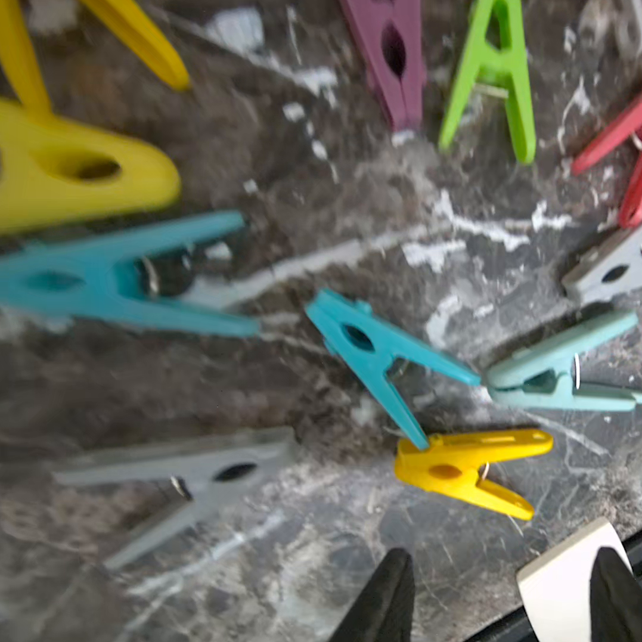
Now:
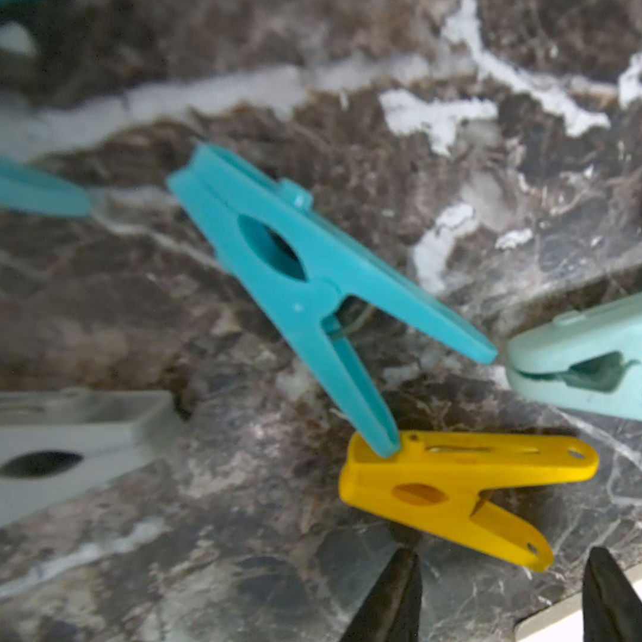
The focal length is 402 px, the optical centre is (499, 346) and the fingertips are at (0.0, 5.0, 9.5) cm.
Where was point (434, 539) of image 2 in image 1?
[456, 505]
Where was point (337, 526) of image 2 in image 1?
[390, 506]
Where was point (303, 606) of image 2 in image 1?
[370, 568]
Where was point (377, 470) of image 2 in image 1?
[417, 458]
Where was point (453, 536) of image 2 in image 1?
[469, 498]
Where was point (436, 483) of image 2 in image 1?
[454, 463]
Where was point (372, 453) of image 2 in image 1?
[414, 447]
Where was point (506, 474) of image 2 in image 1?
[496, 454]
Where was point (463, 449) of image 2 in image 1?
[467, 442]
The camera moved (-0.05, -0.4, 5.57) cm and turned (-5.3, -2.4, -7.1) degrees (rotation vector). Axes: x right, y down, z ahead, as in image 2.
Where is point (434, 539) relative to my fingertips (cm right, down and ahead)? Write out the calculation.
Match in image 1: (456, 505)
Lens distortion: small
With the camera's turn undone = (456, 505) rotated by (5.3, 2.4, 7.1) degrees = (458, 458)
Shift in y = 458 - 539 = -81 px
Pixels from centre = 458 - 346 = 112 px
Depth = (focal length × move down - pixels from centre × move ahead) / shift = (402 × (-0.4) - 112 × 5.57) / (-81) = (-160.8 - 623.84) / (-81) = -784.64 / (-81) = 9.7 cm
Right of the camera ≈ -1.6 cm
Down from the camera ≈ 4.4 cm
Offset = (right, down, depth) - fingertips = (-1.6, 4.4, 9.7) - (0.0, 5.0, 9.5) = (-1.6, -0.6, 0.2) cm
Is that point where the fingertips would close? yes
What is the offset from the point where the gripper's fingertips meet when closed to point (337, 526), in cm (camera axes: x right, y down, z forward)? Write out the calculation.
Match in image 1: (390, 506)
Lens distortion: small
With the camera's turn undone = (390, 506) rotated by (5.3, 2.4, 7.1) degrees = (395, 450)
Shift in y = 450 - 526 = -76 px
Pixels from centre = 450 - 346 = 104 px
Depth = (focal length × move down - pixels from centre × move ahead) / shift = (402 × (-0.4) - 104 × 5.57) / (-76) = (-160.8 - 579.28) / (-76) = -740.08 / (-76) = 9.7 cm
Right of the camera ≈ -3.9 cm
Down from the camera ≈ 4.1 cm
Offset = (right, down, depth) - fingertips = (-3.9, 4.1, 9.7) - (0.0, 5.0, 9.5) = (-3.9, -0.9, 0.2) cm
Is that point where the fingertips would close? maybe
